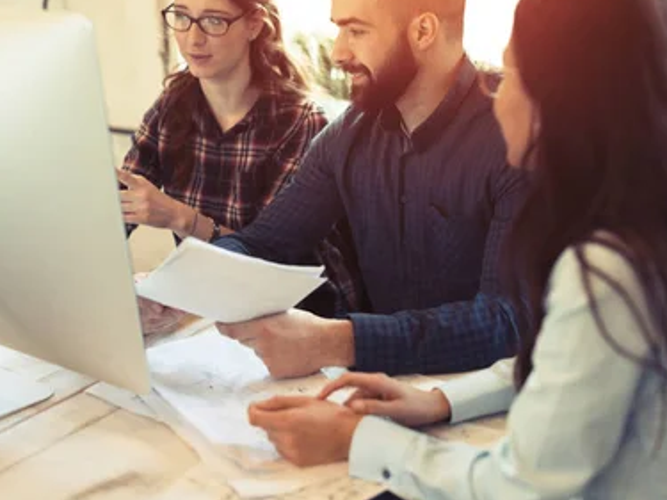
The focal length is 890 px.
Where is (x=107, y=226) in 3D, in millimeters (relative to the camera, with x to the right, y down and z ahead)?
(-199, -21, 807)

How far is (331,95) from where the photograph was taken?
2235mm

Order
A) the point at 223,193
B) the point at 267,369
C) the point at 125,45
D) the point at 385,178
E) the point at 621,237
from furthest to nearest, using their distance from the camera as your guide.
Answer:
the point at 125,45
the point at 223,193
the point at 385,178
the point at 267,369
the point at 621,237

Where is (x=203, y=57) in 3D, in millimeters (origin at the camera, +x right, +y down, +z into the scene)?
(-252, -375, 1750)

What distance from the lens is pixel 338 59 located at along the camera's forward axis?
1.51m

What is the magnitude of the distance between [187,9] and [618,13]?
3.99 ft

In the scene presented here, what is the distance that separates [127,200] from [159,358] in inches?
20.6

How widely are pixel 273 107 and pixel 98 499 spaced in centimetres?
107

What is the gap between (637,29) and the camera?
27.1 inches

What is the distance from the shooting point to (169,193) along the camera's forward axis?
1.87 meters

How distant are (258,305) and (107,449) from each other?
0.22 meters

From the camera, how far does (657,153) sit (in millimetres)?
691

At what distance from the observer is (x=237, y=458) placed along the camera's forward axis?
898 millimetres

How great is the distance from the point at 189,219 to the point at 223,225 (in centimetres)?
15

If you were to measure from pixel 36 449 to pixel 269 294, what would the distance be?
29 cm

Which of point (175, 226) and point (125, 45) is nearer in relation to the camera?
point (175, 226)

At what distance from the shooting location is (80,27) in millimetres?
742

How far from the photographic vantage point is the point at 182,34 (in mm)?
1763

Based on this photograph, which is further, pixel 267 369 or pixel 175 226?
pixel 175 226

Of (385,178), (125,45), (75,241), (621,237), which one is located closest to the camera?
(621,237)

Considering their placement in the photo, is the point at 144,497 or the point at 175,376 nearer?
the point at 144,497

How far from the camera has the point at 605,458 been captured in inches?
28.3

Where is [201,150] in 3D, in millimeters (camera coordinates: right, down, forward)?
(-265, -202, 1822)
